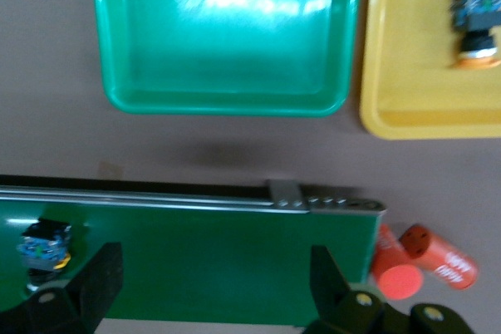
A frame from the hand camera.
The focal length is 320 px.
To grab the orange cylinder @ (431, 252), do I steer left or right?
Right
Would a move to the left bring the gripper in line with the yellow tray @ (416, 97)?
No
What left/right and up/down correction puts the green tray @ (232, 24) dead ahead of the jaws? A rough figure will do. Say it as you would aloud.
Right zero centimetres and up fifteen centimetres
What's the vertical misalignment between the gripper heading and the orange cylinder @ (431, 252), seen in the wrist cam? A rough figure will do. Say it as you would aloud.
Down ten centimetres
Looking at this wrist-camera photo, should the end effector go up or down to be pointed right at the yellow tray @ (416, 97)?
Up
